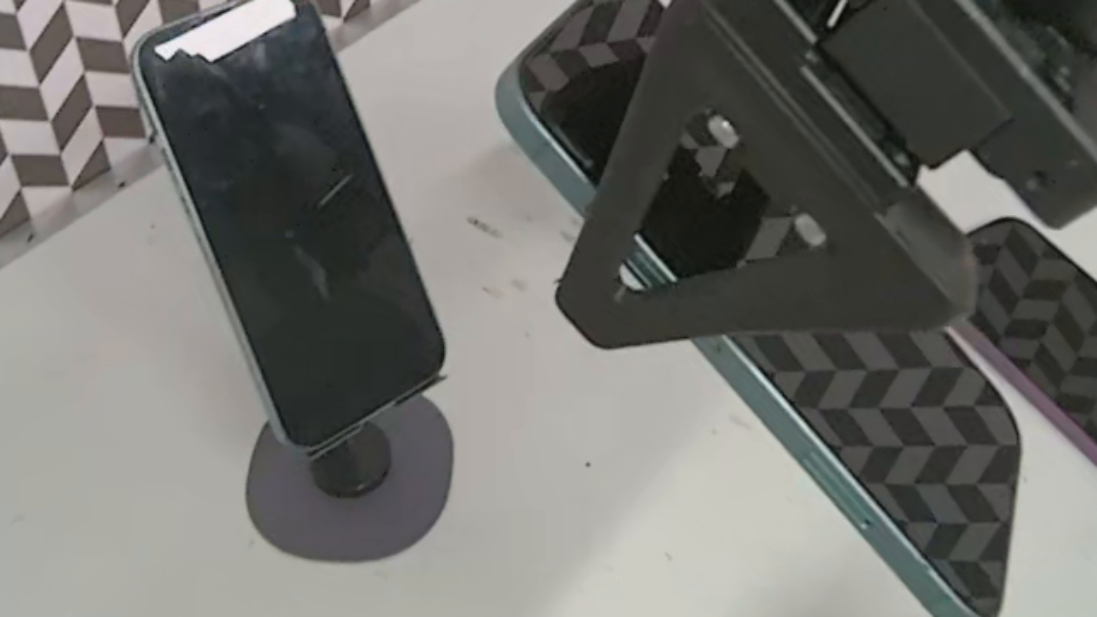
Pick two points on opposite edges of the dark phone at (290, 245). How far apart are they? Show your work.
Real size ≈ 7.0 cm
Edges: (216, 275), (394, 205)
Size in pixels = √((394 - 216)² + (275 - 205)²) = 191 px
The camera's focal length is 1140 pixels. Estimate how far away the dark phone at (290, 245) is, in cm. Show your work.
Depth = focal length × real size / size in pixels = 1140 × 7.0 / 191 = 41.8 cm
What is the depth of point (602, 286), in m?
0.225
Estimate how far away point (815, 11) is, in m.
0.182
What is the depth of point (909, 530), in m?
0.233
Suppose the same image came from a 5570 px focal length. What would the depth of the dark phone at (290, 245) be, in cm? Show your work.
Depth = focal length × real size / size in pixels = 5570 × 7.0 / 191 = 204.1 cm
